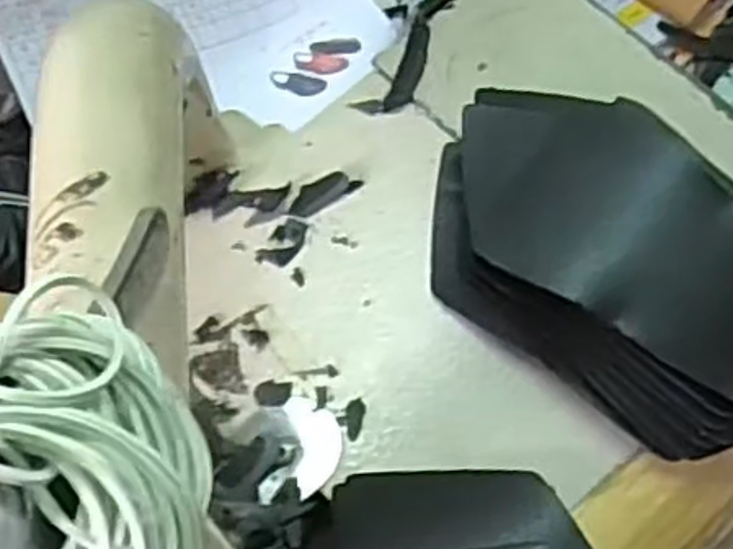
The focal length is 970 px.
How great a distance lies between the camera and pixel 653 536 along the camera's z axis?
1.075ft

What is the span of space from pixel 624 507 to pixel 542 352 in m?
0.058

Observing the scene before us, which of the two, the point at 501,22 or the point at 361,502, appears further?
the point at 501,22

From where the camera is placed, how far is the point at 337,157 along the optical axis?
384mm

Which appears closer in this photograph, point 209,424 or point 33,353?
point 33,353

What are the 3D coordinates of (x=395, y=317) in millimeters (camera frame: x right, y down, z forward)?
(11, 16, 357)

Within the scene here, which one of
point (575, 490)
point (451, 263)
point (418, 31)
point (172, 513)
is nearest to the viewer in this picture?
point (172, 513)

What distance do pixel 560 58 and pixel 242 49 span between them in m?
0.219

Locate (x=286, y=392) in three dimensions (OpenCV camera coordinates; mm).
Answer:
(-29, 42, 349)

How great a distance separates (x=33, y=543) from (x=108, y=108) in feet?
0.465

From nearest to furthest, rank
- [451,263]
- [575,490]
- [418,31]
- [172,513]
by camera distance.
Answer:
[172,513] < [575,490] < [451,263] < [418,31]

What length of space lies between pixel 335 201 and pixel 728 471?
0.171 meters

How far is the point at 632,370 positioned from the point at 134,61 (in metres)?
0.187

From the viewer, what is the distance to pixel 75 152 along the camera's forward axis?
0.259 m

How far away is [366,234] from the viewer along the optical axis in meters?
0.371

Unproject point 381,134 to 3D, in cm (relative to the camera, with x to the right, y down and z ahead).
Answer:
(0.6, -5.6, 38.7)

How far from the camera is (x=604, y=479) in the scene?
1.078 feet

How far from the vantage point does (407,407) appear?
0.345m

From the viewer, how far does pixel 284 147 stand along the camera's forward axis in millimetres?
390

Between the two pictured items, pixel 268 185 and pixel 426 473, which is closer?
pixel 426 473

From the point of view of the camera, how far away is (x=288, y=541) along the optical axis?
327 millimetres

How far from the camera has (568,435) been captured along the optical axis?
1.095ft

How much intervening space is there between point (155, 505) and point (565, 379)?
209mm
